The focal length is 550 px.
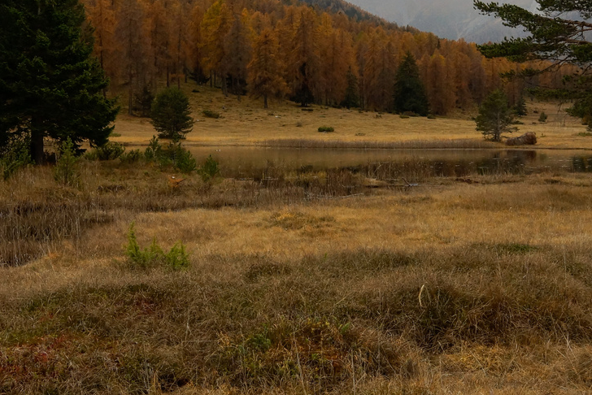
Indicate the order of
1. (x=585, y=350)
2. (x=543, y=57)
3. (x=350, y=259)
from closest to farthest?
1. (x=585, y=350)
2. (x=350, y=259)
3. (x=543, y=57)

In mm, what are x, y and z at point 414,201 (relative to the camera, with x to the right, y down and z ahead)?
(4047, 69, 18874)

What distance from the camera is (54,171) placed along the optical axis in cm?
2102

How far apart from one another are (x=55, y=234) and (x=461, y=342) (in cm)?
1052

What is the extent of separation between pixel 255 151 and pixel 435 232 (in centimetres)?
3023

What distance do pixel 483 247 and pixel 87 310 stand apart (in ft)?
22.7

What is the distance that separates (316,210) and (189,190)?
258 inches

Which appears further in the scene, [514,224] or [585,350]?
[514,224]

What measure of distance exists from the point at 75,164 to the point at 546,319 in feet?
62.5

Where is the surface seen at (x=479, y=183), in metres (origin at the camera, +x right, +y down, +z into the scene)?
(8.00, -0.69, 24.02)

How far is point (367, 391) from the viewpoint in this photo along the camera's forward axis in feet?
15.8

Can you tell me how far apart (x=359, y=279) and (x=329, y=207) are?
900 centimetres

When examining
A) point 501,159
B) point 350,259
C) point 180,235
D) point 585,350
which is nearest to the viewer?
point 585,350

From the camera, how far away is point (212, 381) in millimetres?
5288

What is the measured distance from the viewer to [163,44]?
239 feet

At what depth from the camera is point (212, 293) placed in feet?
24.6

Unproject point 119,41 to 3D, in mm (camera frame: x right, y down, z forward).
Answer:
(-21555, -19050, 64747)

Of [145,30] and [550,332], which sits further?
[145,30]

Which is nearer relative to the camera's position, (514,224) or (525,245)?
(525,245)

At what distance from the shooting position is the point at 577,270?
861 cm

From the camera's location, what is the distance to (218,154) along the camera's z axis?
39.2m

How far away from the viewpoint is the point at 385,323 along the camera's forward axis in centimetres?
668

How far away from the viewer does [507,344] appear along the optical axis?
247 inches
